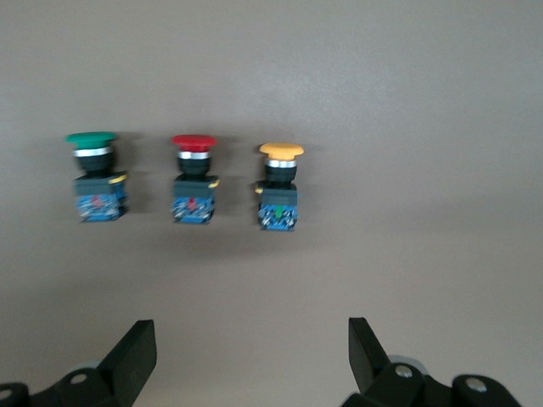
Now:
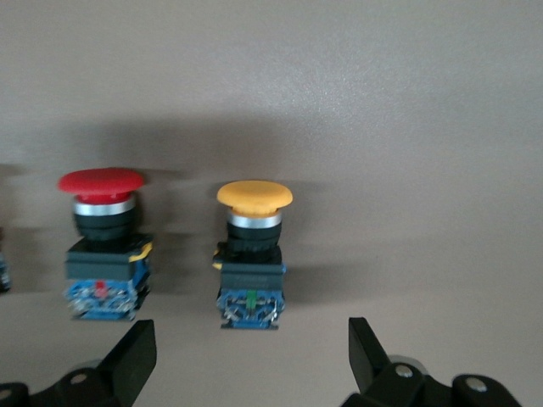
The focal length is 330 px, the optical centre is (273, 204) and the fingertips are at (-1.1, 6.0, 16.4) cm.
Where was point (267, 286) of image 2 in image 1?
[288, 202]
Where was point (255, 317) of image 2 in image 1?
[281, 223]
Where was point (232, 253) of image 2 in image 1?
[268, 182]
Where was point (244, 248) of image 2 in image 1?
[275, 179]
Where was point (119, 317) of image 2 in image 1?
[201, 221]
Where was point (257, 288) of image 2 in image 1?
[282, 204]
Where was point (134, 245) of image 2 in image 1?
[209, 180]
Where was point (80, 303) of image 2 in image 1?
[179, 212]
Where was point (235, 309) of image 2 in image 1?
[269, 218]
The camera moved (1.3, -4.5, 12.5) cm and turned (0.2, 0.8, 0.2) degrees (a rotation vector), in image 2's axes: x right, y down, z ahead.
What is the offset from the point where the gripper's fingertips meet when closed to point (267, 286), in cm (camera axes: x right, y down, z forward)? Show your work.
Same point in image 1: (288, 202)
Lens distortion: small
Without the rotation = (288, 202) rotated by (-0.2, -0.8, -0.2) degrees = (283, 203)
Shift in y = 203 - 286 = -83 px
Pixels from centre = 203 - 204 = -1 px
Depth = (focal length × move down - pixels from centre × move ahead) / shift = (330 × (-4.5) - (-1) × 12.5) / (-83) = (-1485 - (-12.5)) / (-83) = -1472.5 / (-83) = 17.7 cm
Right of the camera = (x - centre x) × depth / focal length = (267 - 273) × 17.7 / 330 = -0.3 cm
Down from the camera = (y - centre y) × depth / focal length = (286 - 204) × 17.7 / 330 = 4.4 cm
Offset = (right, down, depth) - fingertips = (-0.3, 4.4, 17.7) - (-1.1, 6.0, 16.4) = (0.8, -1.6, 1.3) cm
Between the fingers? maybe
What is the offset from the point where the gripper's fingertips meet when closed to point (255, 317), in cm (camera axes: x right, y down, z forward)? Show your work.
Same point in image 1: (281, 223)
Lens distortion: small
Without the rotation = (281, 223) rotated by (-0.2, -0.8, -0.2) degrees = (276, 224)
Shift in y = 224 - 317 = -93 px
Pixels from centre = 224 - 204 = 20 px
Depth = (focal length × move down - pixels from centre × move ahead) / shift = (330 × (-4.5) - 20 × 12.5) / (-93) = (-1485 - 250) / (-93) = -1735 / (-93) = 18.7 cm
Right of the camera = (x - centre x) × depth / focal length = (255 - 273) × 18.7 / 330 = -1.0 cm
Down from the camera = (y - centre y) × depth / focal length = (317 - 204) × 18.7 / 330 = 6.4 cm
Offset = (right, down, depth) - fingertips = (-1.0, 6.4, 18.7) - (-1.1, 6.0, 16.4) = (0.1, 0.4, 2.3) cm
Between the fingers? no
